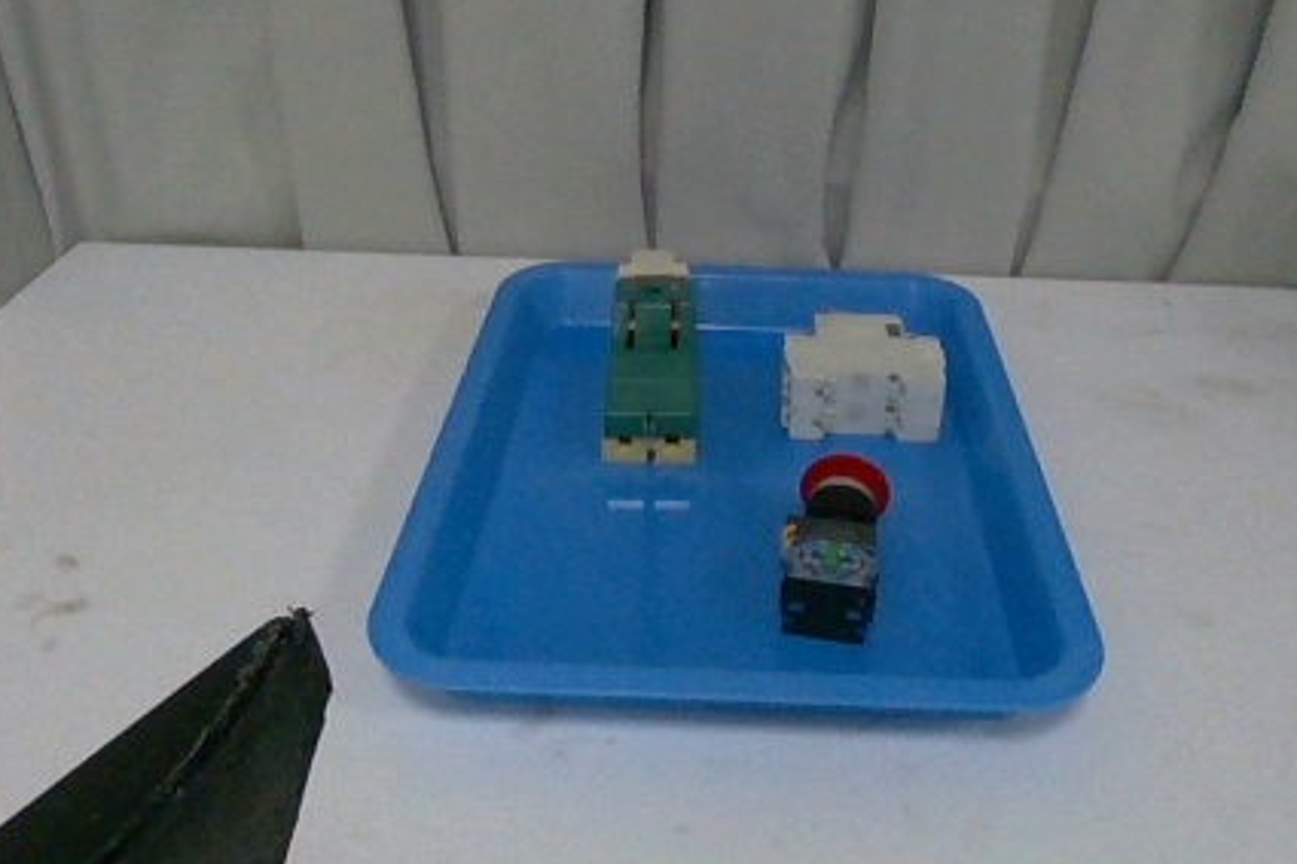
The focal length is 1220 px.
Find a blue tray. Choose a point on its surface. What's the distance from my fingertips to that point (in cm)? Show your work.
Where the fingertips would meet: at (795, 629), depth ≈ 10.2 cm
Blue tray: at (556, 575), depth ≈ 50.1 cm
Ahead = object depth - fingertip depth = 50.1 - 10.2 = 39.9 cm
Right of the fingertips ≈ -6.3 cm
Down from the fingertips ≈ 6.2 cm
Distance = √(ahead² + right² + down²) = √(39.9² + (-6.3)² + 6.2²) = 40.9 cm
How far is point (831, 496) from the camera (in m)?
0.498
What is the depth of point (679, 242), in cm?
73.5
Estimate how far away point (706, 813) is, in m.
0.403
